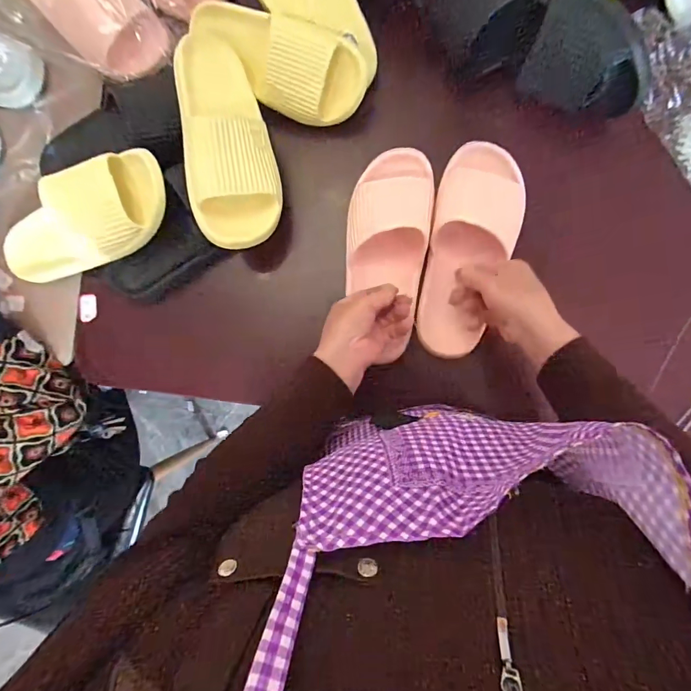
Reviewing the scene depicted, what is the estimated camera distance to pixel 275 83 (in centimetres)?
49.4

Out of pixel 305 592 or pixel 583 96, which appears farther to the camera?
pixel 583 96

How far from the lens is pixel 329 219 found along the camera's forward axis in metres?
0.624

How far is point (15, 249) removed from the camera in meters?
0.538

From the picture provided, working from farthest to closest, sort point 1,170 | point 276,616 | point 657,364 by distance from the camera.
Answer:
point 1,170, point 657,364, point 276,616

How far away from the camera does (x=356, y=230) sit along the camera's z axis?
1.676 feet

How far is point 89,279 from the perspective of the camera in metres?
0.569

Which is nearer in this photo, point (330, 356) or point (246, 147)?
point (330, 356)

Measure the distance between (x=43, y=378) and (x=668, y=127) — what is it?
0.851m

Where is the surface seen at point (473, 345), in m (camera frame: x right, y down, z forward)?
(0.157, 0.000, 0.503)

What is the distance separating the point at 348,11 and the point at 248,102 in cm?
16.5

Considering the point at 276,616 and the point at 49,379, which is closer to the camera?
the point at 276,616

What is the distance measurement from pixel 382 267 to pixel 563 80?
0.951ft

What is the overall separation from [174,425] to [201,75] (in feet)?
3.870

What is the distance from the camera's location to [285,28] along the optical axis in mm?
463

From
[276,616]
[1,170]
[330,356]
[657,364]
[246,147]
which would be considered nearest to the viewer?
[276,616]

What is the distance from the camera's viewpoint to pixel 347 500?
0.717 feet

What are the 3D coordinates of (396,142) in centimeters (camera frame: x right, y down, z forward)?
(6.9, -27.3, 55.2)

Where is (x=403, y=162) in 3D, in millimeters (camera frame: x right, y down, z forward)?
(71, -224, 504)

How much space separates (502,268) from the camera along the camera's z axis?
438 millimetres

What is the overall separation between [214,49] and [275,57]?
0.281ft

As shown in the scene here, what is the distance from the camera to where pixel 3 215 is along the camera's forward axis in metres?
0.587

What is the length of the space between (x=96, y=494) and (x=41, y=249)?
1.832 ft
